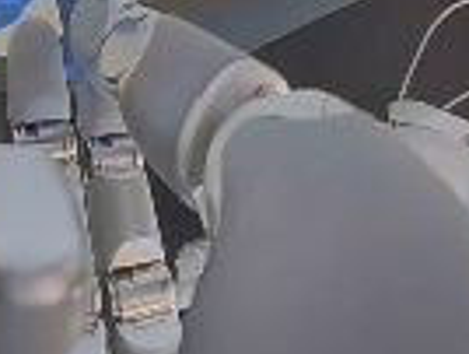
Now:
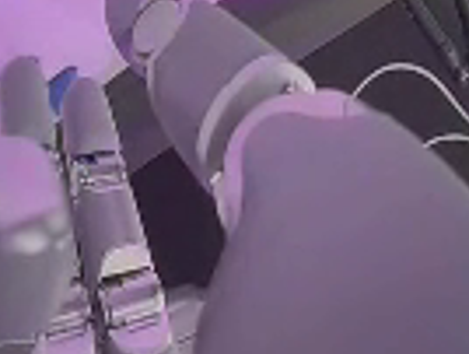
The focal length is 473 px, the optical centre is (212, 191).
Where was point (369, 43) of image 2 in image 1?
out of view
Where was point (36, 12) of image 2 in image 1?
out of view
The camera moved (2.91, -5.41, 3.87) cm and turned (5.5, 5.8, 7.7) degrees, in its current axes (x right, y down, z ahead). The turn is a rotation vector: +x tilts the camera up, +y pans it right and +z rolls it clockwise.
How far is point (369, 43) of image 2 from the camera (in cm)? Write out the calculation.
Match in image 1: out of view, so can't triangulate
Depth ≈ 69.0 cm
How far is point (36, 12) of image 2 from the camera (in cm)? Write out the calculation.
Match in image 1: out of view, so can't triangulate
Depth ≈ 18.8 cm
